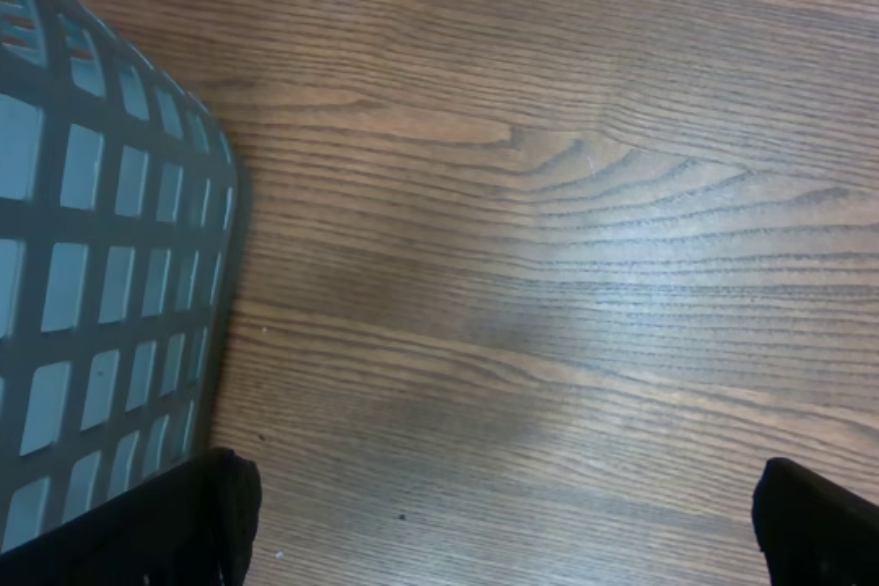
Question: How far off is the grey basket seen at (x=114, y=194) from the hand's fingertips? Round it.
Answer: 16cm

